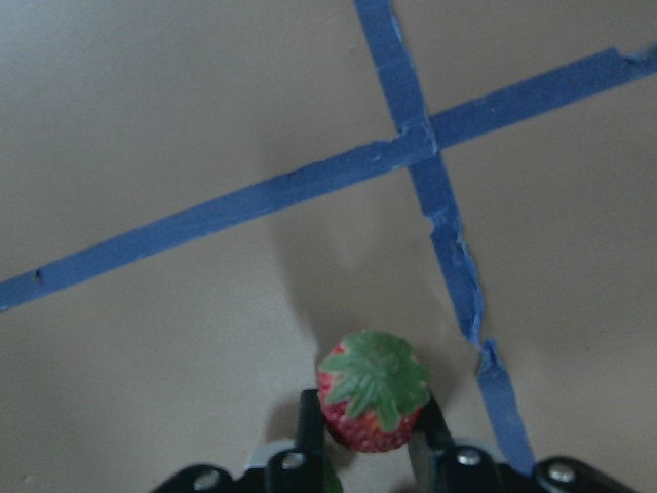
the strawberry measured width ... 3 cm
camera-to-strawberry distance ... 13 cm
